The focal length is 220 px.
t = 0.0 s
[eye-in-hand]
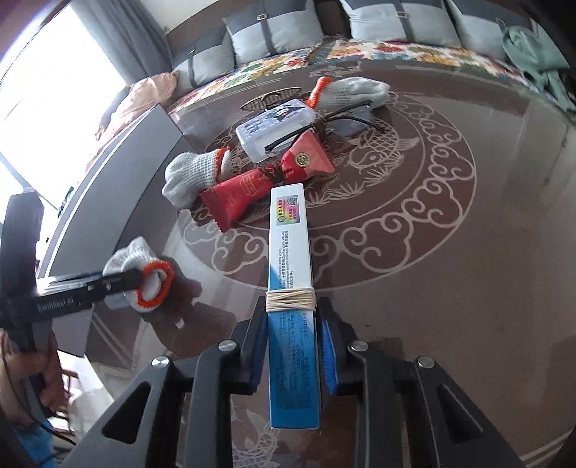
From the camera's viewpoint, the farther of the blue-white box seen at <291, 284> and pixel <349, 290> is pixel <349, 290>.
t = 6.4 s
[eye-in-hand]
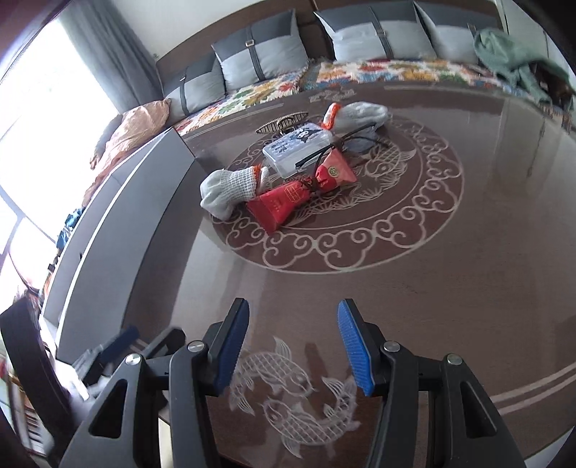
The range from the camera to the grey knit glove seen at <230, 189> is 264 millimeters.
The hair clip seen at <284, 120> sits 350 millimeters from the camera.
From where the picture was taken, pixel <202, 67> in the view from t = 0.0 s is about 967 millimeters away.
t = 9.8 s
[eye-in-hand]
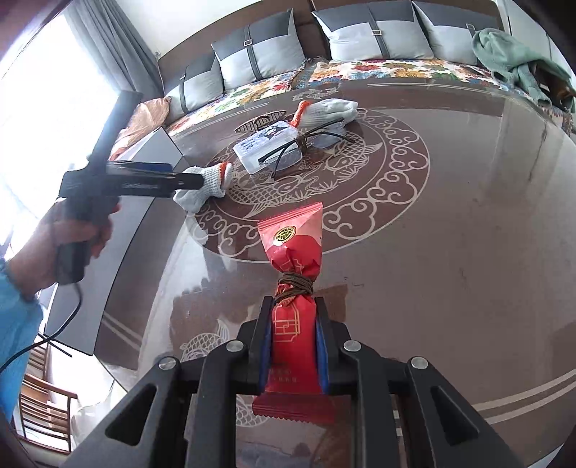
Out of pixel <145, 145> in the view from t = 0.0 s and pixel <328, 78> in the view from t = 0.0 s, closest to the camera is pixel <328, 78> in the view from t = 0.0 s.
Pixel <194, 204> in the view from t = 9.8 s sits 281 millimeters from the camera.
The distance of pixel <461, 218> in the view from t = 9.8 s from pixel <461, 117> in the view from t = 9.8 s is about 238 millimeters.
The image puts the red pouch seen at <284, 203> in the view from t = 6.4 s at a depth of 235 millimeters.
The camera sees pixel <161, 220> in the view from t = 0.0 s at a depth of 264 millimeters.
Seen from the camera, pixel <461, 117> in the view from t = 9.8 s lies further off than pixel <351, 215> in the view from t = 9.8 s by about 33 millimeters.
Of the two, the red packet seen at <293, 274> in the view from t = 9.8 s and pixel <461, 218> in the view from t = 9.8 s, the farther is pixel <461, 218> in the view from t = 9.8 s.
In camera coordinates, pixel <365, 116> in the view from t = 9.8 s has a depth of 305 millimeters.
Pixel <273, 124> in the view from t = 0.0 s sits 220 millimeters from the camera.
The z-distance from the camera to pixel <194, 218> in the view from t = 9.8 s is 295 millimeters.
